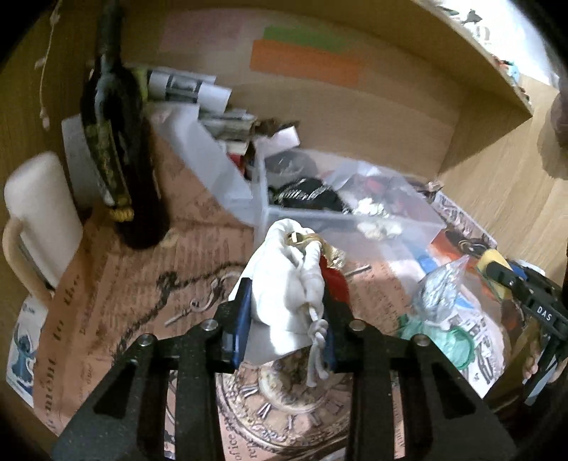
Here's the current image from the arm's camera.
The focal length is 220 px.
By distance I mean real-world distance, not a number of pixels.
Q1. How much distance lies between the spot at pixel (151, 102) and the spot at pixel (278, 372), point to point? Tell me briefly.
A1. Close to 12.7 inches.

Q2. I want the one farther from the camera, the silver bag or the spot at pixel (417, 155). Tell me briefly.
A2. The spot at pixel (417, 155), it's more distant.

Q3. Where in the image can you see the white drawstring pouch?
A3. (288, 280)

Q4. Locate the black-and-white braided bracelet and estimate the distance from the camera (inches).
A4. I don't see any black-and-white braided bracelet in this image.

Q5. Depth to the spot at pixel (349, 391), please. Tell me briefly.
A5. 5.4 inches from the camera.

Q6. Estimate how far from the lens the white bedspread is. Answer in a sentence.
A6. I can't tell, because I don't see any white bedspread.

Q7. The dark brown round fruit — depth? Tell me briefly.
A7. I don't see a dark brown round fruit.

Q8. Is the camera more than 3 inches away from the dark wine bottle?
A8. Yes.

